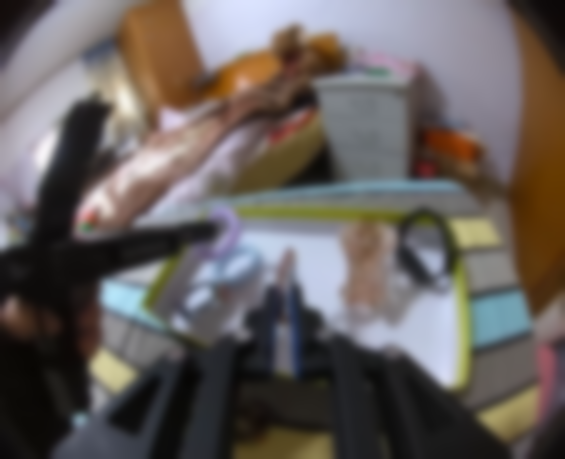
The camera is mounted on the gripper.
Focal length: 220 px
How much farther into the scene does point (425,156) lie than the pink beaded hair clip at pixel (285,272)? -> 63.0 centimetres
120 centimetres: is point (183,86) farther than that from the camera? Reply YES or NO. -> YES
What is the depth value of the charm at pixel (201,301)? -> 20.8 centimetres
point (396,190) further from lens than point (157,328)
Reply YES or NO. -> YES
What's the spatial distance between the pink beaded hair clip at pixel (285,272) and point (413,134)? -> 92.2 centimetres
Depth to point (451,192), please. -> 22.2 centimetres
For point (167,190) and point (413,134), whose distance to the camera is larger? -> point (413,134)
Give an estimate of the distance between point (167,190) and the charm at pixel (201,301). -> 49.1 centimetres
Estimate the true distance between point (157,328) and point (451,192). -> 39.9 centimetres
